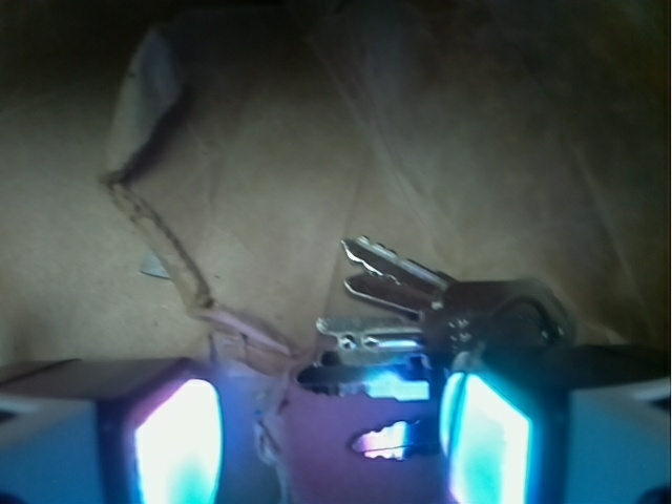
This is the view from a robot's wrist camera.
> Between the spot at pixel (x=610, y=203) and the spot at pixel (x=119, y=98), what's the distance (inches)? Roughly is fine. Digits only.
4
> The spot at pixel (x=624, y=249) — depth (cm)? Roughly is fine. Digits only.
6
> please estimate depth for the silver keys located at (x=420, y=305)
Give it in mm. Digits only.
76
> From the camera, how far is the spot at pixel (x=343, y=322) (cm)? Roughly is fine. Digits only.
7
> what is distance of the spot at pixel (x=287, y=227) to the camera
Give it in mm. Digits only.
75
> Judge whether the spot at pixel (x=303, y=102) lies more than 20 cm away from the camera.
No.
